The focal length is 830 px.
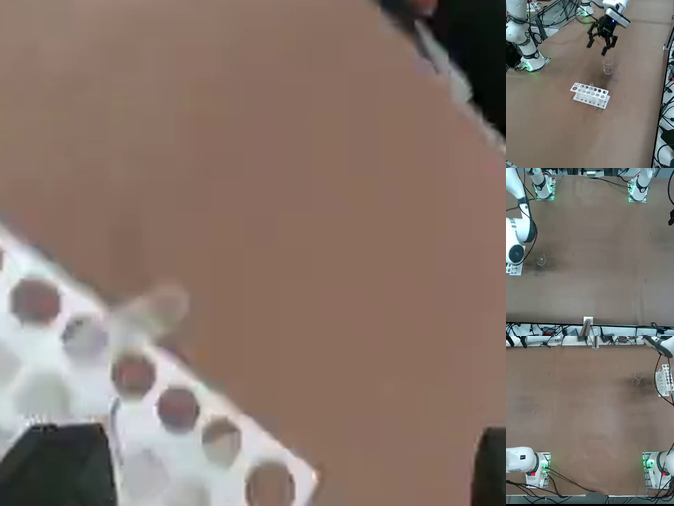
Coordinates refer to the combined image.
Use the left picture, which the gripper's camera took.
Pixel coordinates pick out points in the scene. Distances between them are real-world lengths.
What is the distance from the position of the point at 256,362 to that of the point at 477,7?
0.92m

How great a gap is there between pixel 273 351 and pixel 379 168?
0.20 meters

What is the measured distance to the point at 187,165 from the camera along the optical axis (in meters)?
0.58

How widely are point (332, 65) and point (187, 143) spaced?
0.581ft

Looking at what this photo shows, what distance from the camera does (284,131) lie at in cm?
63.8

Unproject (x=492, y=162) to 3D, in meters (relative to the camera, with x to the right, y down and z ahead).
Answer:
(0.233, -0.088, 0.777)

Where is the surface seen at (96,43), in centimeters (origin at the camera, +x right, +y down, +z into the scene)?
(-10.5, -14.3, 56.6)

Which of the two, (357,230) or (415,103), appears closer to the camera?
(357,230)

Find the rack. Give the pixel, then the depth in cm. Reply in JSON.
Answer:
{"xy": [51, 401], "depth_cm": 37.6}

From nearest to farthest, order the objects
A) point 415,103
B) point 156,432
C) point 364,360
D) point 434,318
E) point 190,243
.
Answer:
point 156,432 < point 190,243 < point 364,360 < point 434,318 < point 415,103

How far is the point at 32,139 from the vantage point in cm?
51.9

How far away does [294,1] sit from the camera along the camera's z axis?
2.261 feet

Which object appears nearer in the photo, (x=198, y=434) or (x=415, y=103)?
(x=198, y=434)

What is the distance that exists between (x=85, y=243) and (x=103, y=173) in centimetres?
5.0

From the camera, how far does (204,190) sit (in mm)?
578

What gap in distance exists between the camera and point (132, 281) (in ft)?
1.72

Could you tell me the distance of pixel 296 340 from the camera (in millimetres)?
582

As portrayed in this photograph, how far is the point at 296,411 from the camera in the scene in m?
0.56
